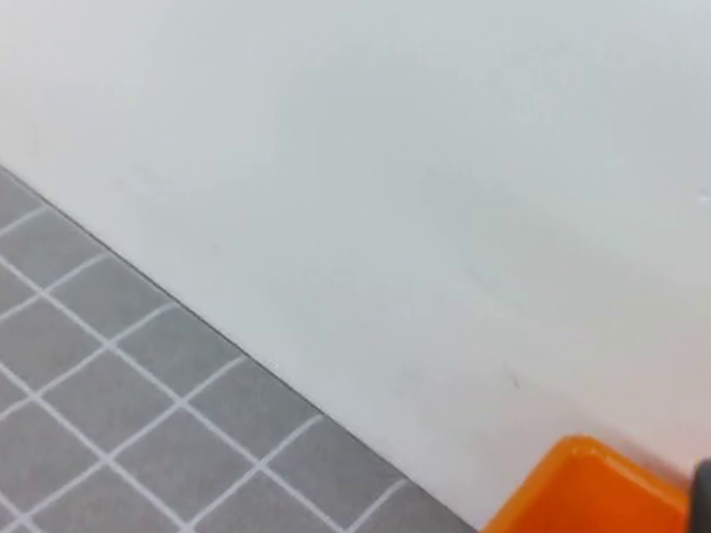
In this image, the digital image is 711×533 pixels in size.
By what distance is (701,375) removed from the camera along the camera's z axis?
0.321m

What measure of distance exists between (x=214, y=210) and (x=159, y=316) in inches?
2.52

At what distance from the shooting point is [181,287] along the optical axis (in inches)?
19.66

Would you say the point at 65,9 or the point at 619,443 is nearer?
the point at 619,443

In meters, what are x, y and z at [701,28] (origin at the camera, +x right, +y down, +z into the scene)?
(0.087, -0.060, 0.261)

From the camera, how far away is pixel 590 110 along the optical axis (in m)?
0.296

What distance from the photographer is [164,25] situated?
1.335ft

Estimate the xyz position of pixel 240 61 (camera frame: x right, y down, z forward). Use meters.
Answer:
(-0.042, -0.075, 0.388)

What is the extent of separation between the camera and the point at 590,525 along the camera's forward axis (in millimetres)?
338

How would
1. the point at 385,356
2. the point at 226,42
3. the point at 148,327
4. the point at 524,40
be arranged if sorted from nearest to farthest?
the point at 524,40
the point at 226,42
the point at 385,356
the point at 148,327

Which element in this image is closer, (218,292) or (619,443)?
(619,443)

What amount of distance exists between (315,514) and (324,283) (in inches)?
3.59

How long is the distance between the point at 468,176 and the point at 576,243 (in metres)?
0.042

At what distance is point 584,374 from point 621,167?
0.086 metres

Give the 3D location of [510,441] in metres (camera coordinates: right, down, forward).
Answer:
(0.059, 0.068, 0.403)

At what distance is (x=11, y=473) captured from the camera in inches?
16.62

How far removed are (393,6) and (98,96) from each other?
0.187 metres

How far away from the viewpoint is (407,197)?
0.367m

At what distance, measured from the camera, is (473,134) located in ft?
1.084

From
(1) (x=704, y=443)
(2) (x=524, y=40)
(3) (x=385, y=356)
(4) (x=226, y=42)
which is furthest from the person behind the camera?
(3) (x=385, y=356)

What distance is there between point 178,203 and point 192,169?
0.091 ft

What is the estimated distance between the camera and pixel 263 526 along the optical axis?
410mm
